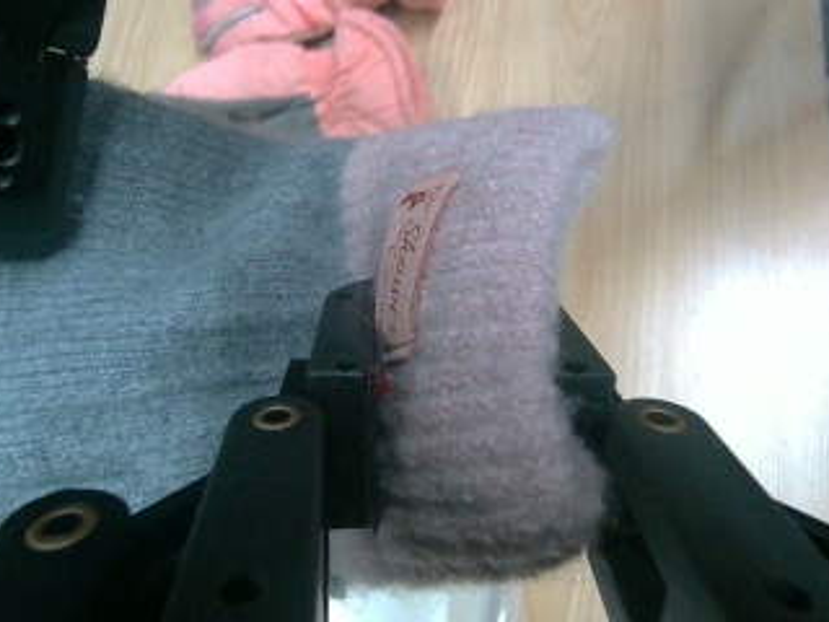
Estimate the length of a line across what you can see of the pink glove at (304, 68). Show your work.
Physical size ≈ 14.7 cm
Opposite edges: (190, 68), (418, 68)
Size in pixels = 418 - 190 = 228 px
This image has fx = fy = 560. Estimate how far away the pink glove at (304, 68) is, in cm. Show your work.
Depth = focal length · physical size / size in pixels = 560 · 14.7 / 228 = 36.1 cm
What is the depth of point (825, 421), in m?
0.253
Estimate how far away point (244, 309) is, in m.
0.146
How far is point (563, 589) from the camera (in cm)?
26.5
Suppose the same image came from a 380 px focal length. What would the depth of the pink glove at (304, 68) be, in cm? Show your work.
Depth = focal length · physical size / size in pixels = 380 · 14.7 / 228 = 24.5 cm
